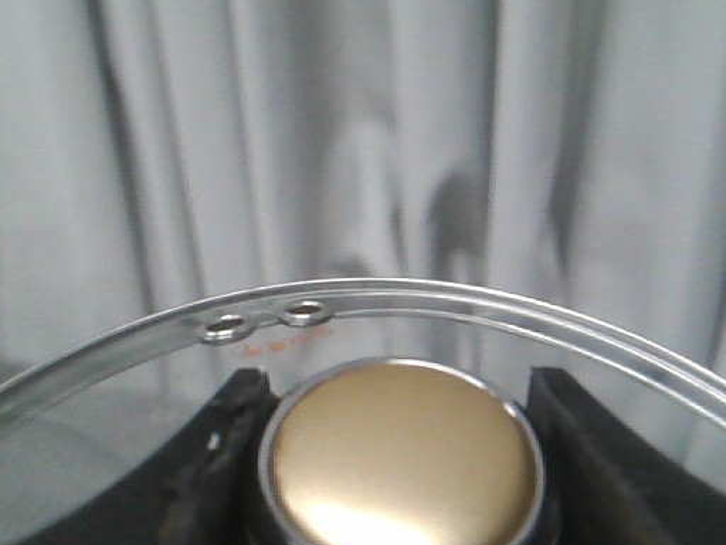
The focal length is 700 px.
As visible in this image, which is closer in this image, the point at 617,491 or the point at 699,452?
the point at 617,491

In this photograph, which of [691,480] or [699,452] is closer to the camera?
[691,480]

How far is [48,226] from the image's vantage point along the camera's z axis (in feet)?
2.095

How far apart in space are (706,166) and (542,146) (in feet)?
0.352

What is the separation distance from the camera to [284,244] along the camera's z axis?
576 millimetres

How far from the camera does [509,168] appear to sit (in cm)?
49.2

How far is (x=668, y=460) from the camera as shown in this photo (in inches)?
3.23

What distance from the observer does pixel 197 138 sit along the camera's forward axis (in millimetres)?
552

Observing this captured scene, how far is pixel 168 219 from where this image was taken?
59.9 cm

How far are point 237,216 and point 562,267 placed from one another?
0.868ft

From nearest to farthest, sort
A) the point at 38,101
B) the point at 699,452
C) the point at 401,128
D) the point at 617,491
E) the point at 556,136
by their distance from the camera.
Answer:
the point at 617,491, the point at 699,452, the point at 556,136, the point at 401,128, the point at 38,101

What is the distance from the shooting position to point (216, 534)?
0.080m

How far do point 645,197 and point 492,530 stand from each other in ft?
1.469

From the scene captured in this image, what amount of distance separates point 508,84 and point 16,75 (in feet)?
1.281

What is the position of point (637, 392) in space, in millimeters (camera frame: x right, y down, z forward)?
(83, 36, 209)

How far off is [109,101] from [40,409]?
43.5cm

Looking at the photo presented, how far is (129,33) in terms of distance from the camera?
533 millimetres

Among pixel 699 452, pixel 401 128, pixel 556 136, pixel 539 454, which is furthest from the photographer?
pixel 401 128

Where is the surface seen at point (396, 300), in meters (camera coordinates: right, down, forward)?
(0.011, 0.009, 0.233)

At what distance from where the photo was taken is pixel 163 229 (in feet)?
1.983

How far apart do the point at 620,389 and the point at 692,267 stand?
0.307 meters

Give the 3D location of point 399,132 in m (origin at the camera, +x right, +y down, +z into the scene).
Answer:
(0.029, -0.113, 0.560)

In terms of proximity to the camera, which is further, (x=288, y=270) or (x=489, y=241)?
(x=288, y=270)
